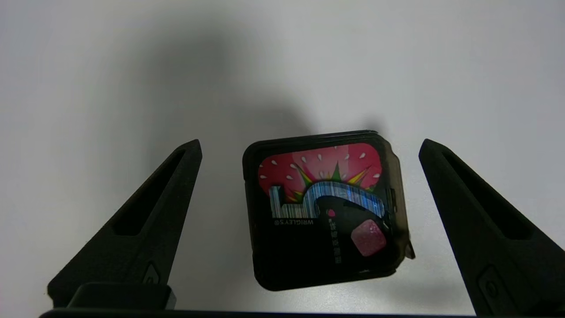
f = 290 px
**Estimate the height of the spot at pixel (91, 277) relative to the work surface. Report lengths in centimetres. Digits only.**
10.1

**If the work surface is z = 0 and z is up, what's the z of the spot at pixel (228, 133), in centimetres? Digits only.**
0.0

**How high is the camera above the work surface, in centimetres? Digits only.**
16.5

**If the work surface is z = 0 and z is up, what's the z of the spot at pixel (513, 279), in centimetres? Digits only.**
10.1

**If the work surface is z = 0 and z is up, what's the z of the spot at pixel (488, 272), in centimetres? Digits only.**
9.2

